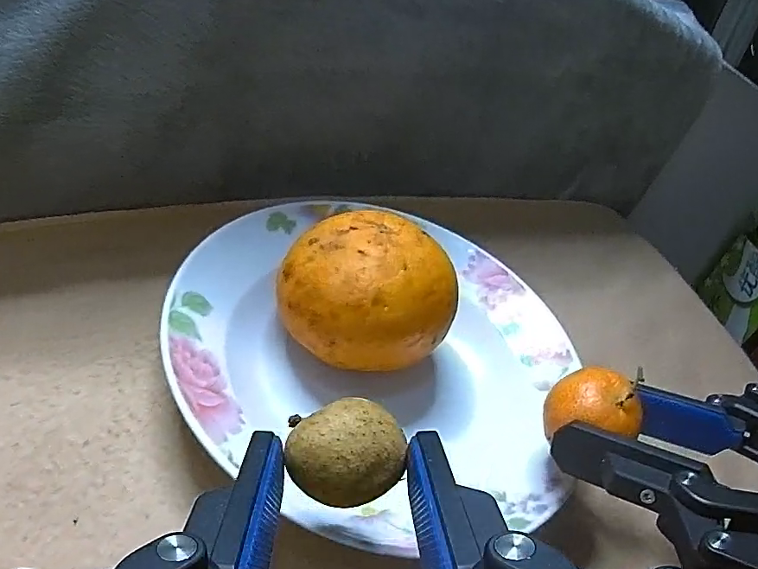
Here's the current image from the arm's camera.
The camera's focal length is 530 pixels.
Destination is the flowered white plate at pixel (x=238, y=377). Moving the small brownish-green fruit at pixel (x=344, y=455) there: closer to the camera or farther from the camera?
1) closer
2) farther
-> 2)
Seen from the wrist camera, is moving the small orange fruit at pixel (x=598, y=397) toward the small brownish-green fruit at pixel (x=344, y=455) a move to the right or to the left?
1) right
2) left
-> 2)
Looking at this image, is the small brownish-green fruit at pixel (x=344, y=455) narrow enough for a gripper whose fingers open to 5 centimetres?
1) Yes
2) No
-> 1)
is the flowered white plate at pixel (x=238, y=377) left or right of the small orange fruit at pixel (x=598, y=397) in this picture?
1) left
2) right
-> 1)
